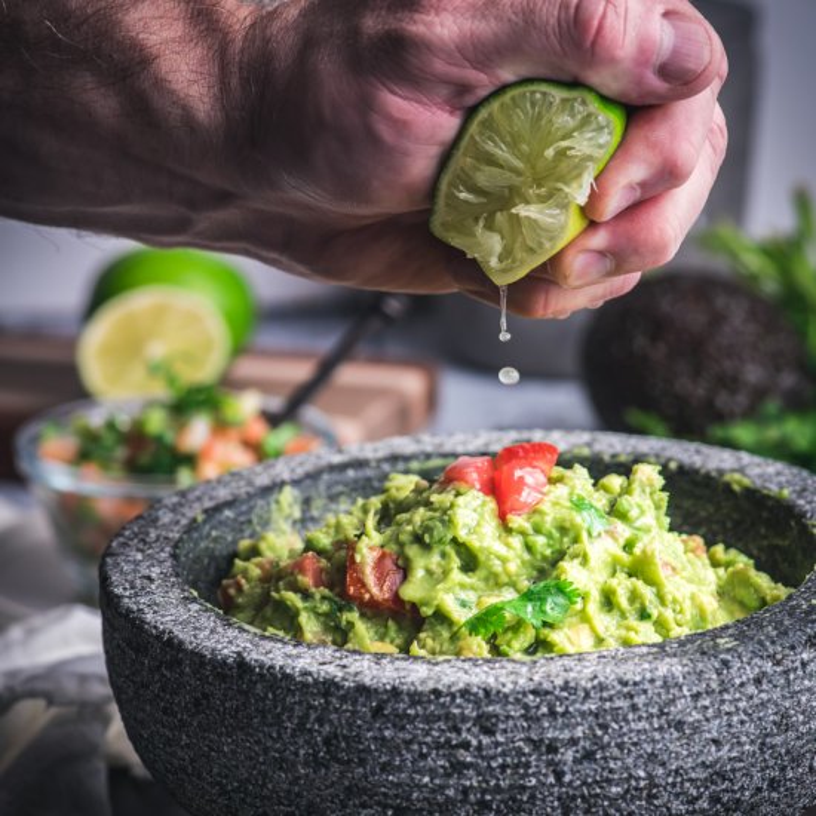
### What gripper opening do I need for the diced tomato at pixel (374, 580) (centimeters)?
Looks like 1.5 cm.

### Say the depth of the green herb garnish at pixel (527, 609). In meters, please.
Roughly 0.484 m.

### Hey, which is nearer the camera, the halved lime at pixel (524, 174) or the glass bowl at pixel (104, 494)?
Going with the halved lime.

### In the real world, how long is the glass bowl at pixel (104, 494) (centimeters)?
Best guess, 12.1 cm.

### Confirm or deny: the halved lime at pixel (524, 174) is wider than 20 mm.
Yep.

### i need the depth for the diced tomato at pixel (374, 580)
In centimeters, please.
50.5 cm, roughly.

